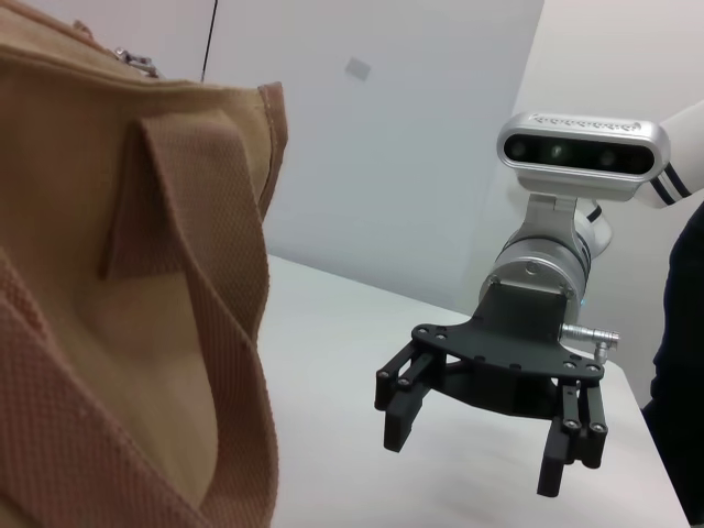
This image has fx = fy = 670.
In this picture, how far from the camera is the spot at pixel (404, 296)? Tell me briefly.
Looks like 108.2 centimeters.

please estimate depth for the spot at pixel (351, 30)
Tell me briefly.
The depth is 99.9 centimeters.

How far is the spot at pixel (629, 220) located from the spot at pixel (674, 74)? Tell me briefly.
It's about 33.8 centimeters.

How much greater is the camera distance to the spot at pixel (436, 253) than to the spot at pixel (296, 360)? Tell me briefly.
Looks like 38.7 centimeters.

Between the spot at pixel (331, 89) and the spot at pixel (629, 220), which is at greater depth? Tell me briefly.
That would be the spot at pixel (629, 220).

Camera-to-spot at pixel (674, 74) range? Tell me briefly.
150.1 centimeters or so.

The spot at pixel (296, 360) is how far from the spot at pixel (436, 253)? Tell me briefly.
My estimate is 44.8 centimeters.

